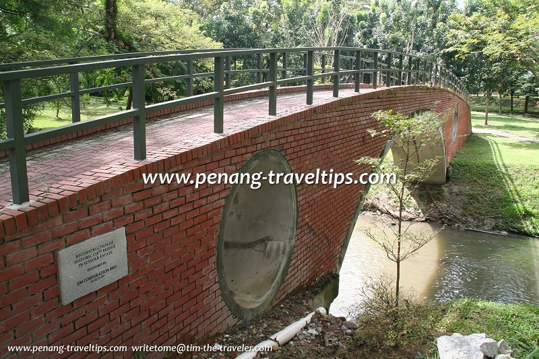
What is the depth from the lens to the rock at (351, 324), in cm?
653.9
